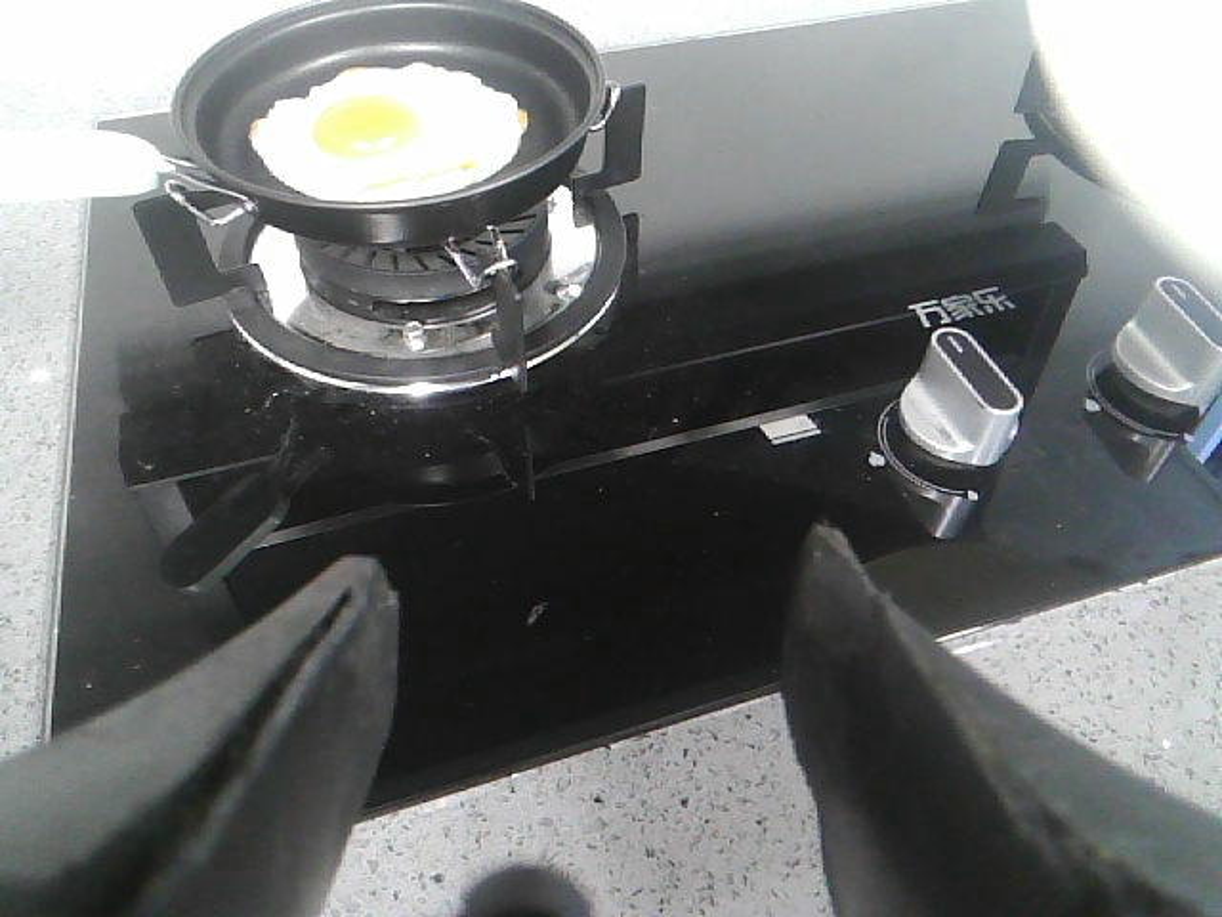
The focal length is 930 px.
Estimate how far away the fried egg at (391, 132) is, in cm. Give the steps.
Physical size ≈ 10.6 cm
Edges: (253, 143), (525, 122)
Apparent size = sqrt((525 - 253)^2 + (143 - 122)^2) = 273 px
Depth = focal length * physical size / apparent size = 930 * 10.6 / 273 = 36.1 cm
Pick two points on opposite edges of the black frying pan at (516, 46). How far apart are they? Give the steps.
Physical size ≈ 15.6 cm
Edges: (176, 123), (598, 123)
Apparent size = 598 - 176 = 422 px
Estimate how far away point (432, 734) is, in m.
0.277
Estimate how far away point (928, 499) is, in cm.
33.6
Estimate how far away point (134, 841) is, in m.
0.062
